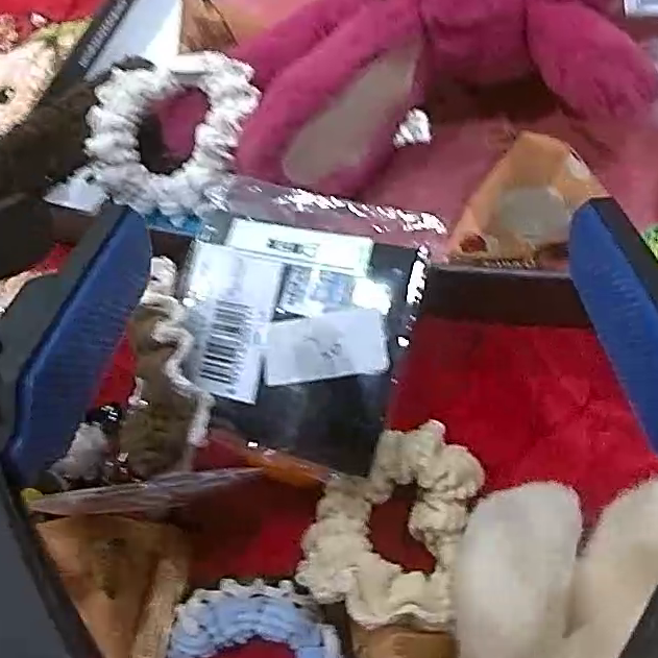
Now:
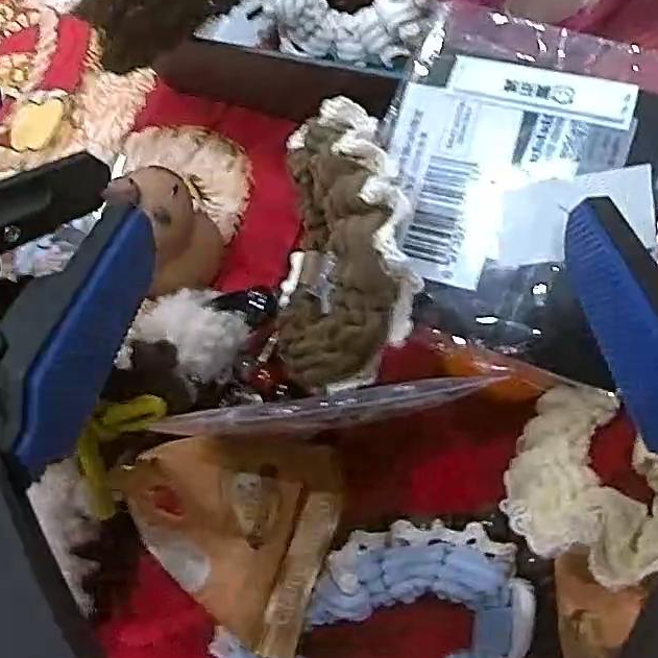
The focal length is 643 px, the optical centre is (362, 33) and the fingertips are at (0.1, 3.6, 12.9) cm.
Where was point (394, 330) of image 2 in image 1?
[197, 434]
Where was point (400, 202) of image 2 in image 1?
[186, 340]
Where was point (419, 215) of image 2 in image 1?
[210, 346]
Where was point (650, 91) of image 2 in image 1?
[382, 242]
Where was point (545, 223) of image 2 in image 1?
[304, 351]
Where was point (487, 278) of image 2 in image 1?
[264, 394]
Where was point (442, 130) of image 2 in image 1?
[223, 280]
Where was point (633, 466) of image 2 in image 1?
[410, 533]
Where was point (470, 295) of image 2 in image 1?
[252, 408]
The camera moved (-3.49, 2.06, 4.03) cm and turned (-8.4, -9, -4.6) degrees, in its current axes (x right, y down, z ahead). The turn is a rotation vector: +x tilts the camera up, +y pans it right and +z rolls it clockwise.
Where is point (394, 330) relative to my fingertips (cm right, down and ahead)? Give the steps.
Match in image 1: (197, 434)
Lens distortion: too large to triangulate
Depth by eye ≈ 12.0 cm
Right of the camera ≈ 0.7 cm
Down from the camera ≈ 6.0 cm
From the fingertips = (right, down, depth) - fingertips = (0.7, 6.0, 12.0) - (0.1, 3.6, 12.9) = (0.6, 2.4, -0.9) cm
If I closed now, would that point be between the fingertips? no
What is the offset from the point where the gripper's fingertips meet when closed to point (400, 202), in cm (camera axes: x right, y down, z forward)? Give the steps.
Match in image 1: (186, 340)
Lens distortion: too large to triangulate
Depth by eye ≈ 12.8 cm
Right of the camera = (x - centre x) × depth / focal length = (400 - 362) × 12.8 / 643 = 0.8 cm
Down from the camera = (y - centre y) × depth / focal length = (202 - 33) × 12.8 / 643 = 3.4 cm
From the fingertips = (right, down, depth) - fingertips = (0.8, 3.4, 12.8) - (0.1, 3.6, 12.9) = (0.7, -0.2, -0.1) cm
If I closed now, would that point be between the fingertips? yes
